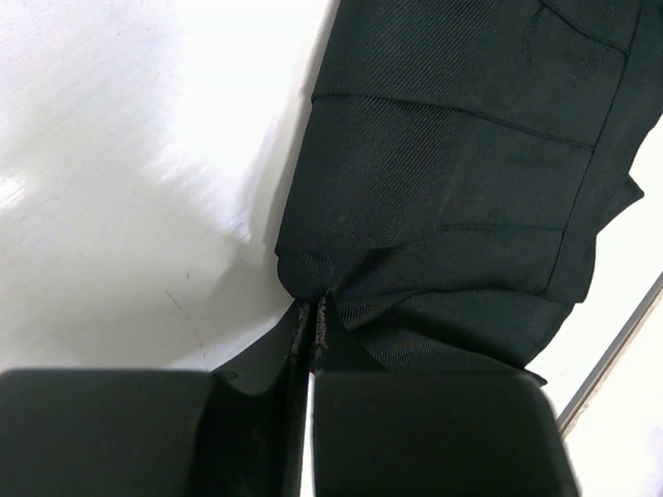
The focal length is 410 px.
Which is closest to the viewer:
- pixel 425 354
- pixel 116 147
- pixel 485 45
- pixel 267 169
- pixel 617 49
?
pixel 116 147

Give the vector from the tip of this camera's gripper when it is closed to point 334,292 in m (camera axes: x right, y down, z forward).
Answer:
(0.007, -0.002, 0.000)

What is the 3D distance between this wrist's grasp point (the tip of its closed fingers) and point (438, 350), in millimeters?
75

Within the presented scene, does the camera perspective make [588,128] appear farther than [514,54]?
Yes

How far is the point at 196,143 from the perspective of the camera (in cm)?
11.8

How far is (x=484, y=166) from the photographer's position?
17.9 cm

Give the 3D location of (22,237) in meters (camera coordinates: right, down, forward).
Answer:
(-0.078, -0.004, 0.101)

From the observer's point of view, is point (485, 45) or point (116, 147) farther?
point (485, 45)

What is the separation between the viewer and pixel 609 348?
0.35 m

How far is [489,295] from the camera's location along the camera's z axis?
212mm

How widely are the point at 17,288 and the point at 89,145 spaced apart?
4.1cm

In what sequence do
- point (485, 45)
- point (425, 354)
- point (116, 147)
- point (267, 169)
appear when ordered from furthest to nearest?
point (425, 354), point (485, 45), point (267, 169), point (116, 147)

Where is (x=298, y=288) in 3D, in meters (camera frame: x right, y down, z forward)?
(-0.012, 0.013, 0.144)

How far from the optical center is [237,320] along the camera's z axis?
0.14m

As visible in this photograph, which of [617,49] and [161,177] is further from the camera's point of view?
[617,49]

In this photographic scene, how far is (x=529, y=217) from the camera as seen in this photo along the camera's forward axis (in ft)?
0.69

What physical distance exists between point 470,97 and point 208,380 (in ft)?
0.51

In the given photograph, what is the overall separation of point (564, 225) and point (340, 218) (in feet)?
0.53

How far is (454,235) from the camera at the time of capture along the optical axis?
0.589ft

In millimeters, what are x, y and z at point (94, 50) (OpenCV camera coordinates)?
(-58, -49, 98)

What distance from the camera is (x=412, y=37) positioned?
5.31 inches

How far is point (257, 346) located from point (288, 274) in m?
0.05

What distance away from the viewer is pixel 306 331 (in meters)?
0.11

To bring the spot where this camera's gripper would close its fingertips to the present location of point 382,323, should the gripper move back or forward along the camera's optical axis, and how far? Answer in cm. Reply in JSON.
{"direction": "forward", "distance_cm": 2.7}

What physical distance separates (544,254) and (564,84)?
0.295 ft

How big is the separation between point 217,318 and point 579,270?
0.23m

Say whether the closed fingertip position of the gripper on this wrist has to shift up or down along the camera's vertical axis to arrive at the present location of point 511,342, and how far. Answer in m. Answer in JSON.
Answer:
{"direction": "down", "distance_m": 0.035}
